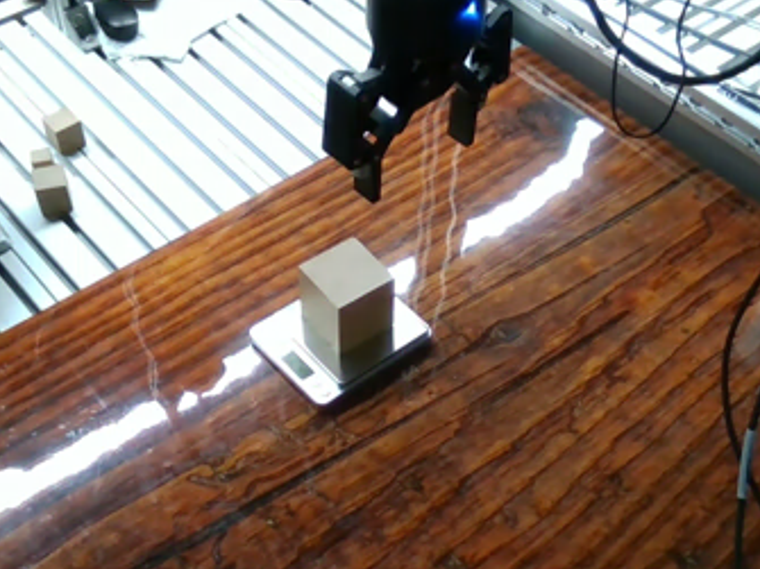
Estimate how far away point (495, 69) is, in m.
0.718
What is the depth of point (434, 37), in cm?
61.9
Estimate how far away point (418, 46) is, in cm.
62.4
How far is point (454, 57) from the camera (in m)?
0.666
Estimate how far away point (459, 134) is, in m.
0.758
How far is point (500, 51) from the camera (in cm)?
70.4
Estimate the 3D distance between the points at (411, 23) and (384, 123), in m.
0.074
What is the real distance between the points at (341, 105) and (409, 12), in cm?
7.5
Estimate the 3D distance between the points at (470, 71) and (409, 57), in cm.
5.9
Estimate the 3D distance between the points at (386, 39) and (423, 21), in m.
0.029
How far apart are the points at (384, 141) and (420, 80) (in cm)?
4.7
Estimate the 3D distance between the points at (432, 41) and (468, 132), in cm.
13.3
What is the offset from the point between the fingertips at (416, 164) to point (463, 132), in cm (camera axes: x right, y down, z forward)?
3.4, -2.5, 1.0
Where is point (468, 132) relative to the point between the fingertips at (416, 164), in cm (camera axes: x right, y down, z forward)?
3.7, -2.4, 0.6
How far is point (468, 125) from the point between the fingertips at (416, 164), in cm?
4.6
